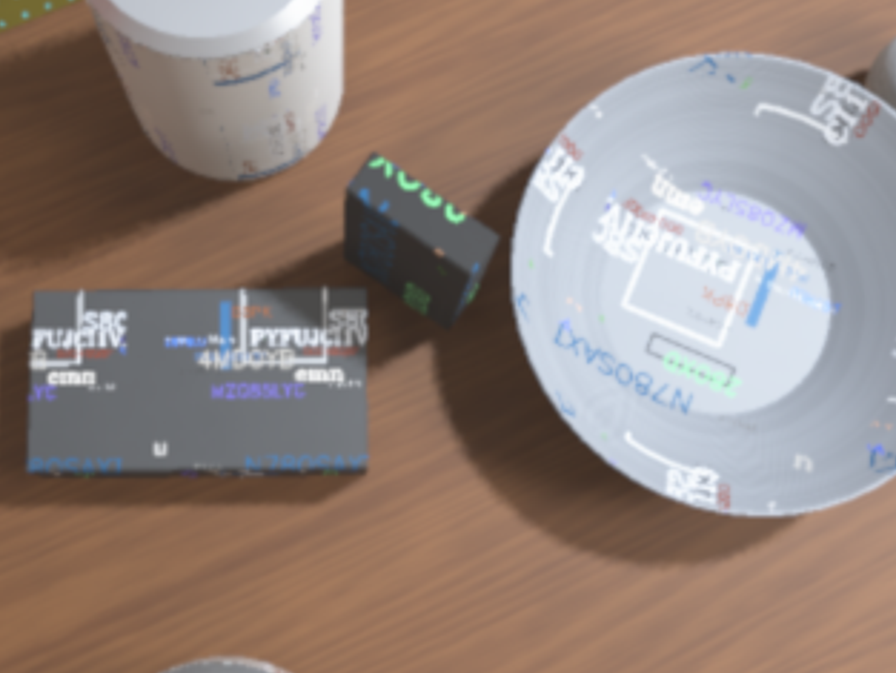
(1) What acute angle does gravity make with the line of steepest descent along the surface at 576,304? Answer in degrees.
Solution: Approximately 47°
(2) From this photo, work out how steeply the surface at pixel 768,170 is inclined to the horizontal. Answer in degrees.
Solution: Approximately 43°
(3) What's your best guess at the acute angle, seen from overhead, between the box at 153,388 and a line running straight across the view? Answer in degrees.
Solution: Approximately 1°
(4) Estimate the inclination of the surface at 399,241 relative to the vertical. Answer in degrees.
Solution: Approximately 1°
